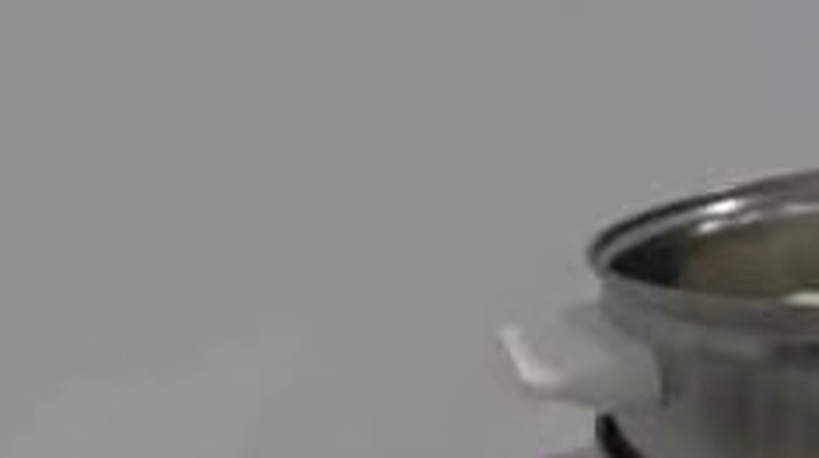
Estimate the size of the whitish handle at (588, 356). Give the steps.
True span ≈ 4.8 cm
Endpoints: (512, 368), (650, 348)
Span in the image = √((650 − 512)² + (368 − 348)²) = 139 px
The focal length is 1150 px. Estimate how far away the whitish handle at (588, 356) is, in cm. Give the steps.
Depth = focal length × true span ÷ span in the image = 1150 × 4.8 ÷ 139 = 39.7 cm
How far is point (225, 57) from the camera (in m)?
0.693
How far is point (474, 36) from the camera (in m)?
0.688
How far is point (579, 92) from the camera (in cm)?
69.4
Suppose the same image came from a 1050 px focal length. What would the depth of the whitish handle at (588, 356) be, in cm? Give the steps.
Depth = focal length × true span ÷ span in the image = 1050 × 4.8 ÷ 139 = 36.3 cm
